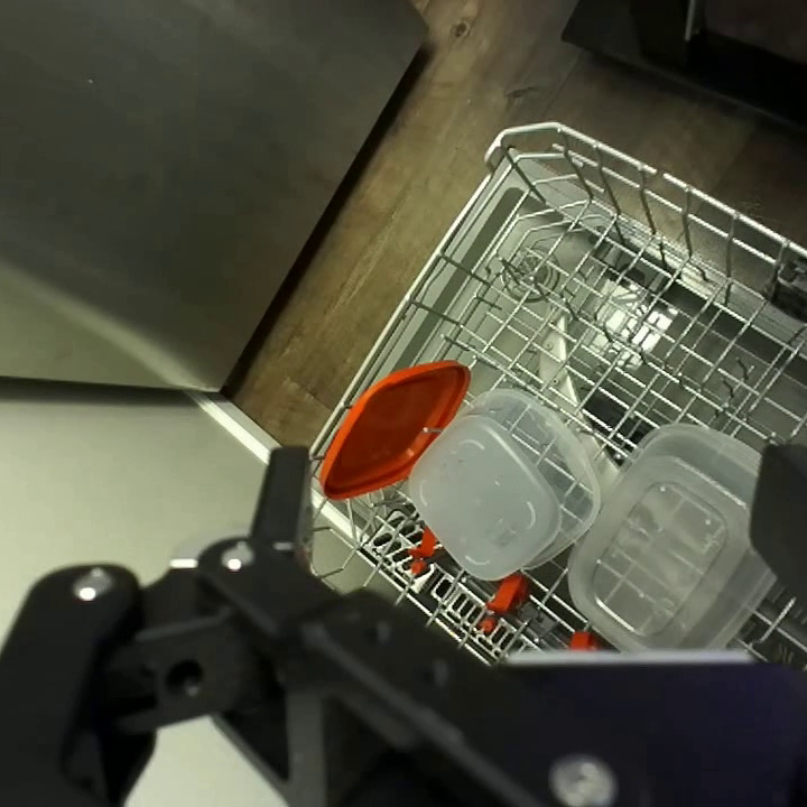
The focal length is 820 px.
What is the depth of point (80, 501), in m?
0.975
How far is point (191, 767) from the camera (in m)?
0.716
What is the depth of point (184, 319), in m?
1.293
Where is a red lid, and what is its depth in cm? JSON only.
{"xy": [395, 430], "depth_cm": 79.0}
